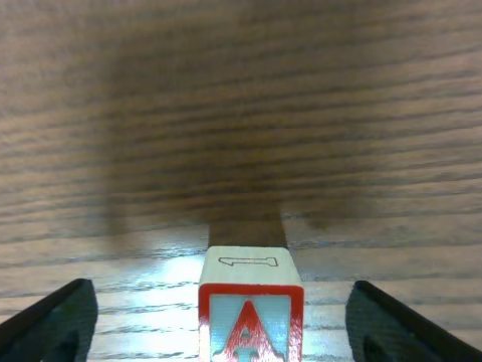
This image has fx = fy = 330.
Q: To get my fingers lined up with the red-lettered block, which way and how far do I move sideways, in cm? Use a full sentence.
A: The arm's lateral step to align the jaws with the red-lettered block is 1.0 cm right.
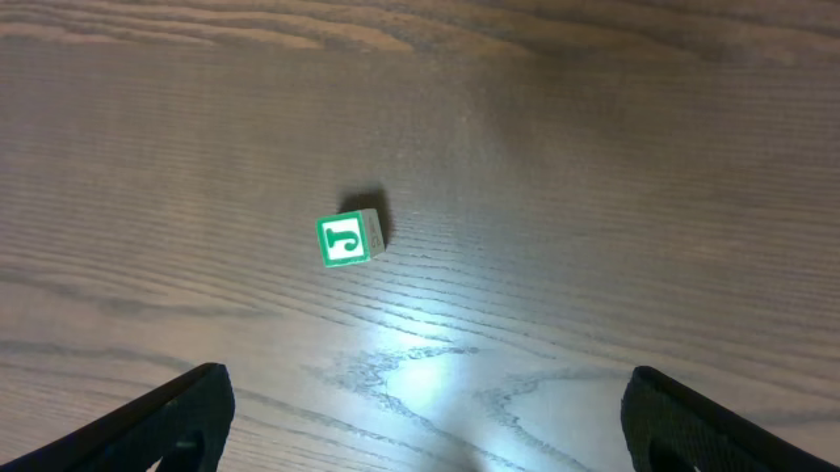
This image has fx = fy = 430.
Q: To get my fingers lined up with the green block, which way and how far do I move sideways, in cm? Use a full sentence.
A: The arm's lateral step to align the jaws with the green block is 4.1 cm left.
